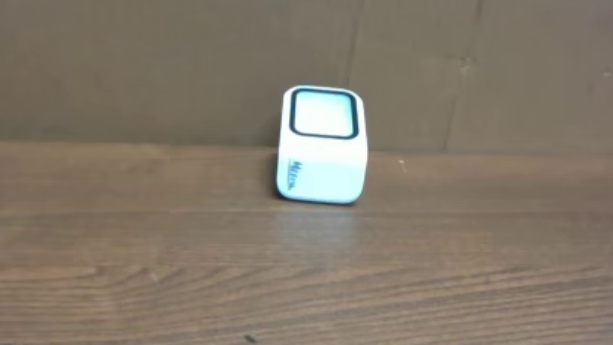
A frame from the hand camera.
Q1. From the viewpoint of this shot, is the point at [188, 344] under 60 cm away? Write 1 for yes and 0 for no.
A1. 1

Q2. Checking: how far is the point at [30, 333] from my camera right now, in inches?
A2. Maybe 12.1 in.

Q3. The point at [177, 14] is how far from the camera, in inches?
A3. Its depth is about 22.3 in.

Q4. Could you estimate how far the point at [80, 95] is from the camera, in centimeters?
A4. It's about 59.3 cm away.

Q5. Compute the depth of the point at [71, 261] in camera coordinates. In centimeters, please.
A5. It's about 38.0 cm away.

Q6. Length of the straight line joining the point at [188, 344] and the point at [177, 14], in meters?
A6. Best guess: 0.395 m.

